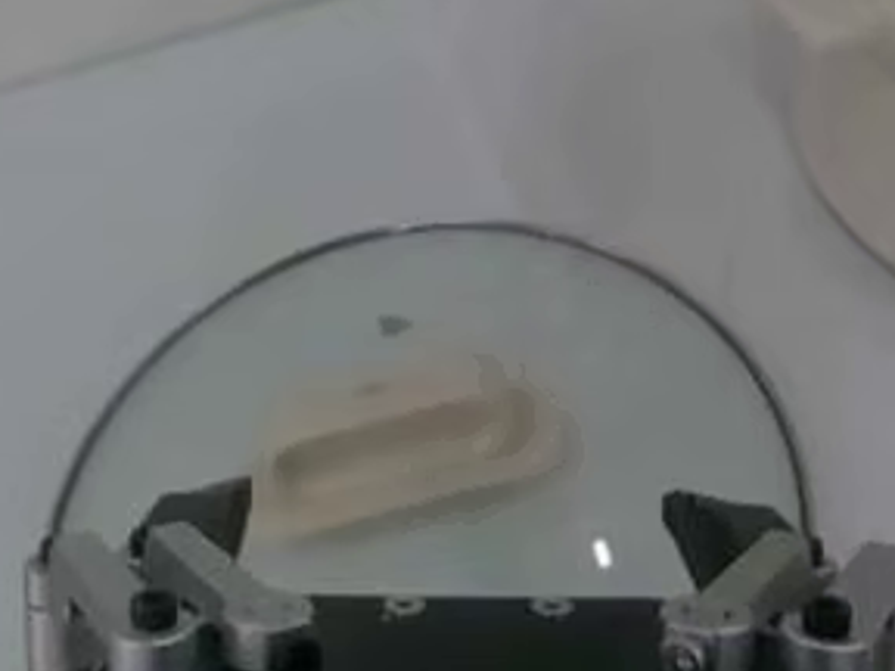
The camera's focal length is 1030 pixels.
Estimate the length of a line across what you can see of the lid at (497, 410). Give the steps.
Physical size ≈ 26.5 cm
Opposite edges: (107, 410), (778, 410)
Size in pixels = 778 − 107 = 671 px
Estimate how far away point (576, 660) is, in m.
0.151
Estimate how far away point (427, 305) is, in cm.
43.3
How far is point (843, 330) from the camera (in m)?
0.395
